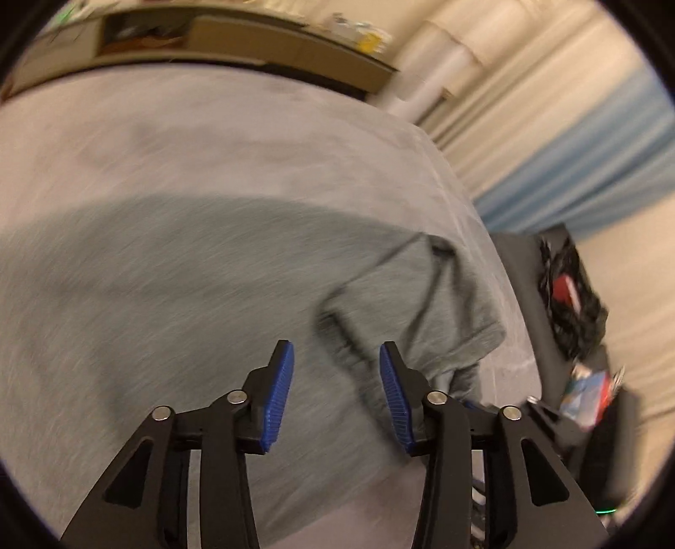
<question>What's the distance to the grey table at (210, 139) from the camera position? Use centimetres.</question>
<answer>25.6 cm</answer>
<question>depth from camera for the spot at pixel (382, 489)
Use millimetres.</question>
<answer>193 mm</answer>
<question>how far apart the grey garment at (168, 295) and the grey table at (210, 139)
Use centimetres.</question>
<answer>19.9 cm</answer>
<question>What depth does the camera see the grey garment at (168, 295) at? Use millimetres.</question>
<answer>177 mm</answer>
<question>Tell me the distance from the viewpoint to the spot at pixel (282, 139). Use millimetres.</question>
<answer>314 mm</answer>
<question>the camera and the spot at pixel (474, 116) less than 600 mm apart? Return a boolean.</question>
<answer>False</answer>
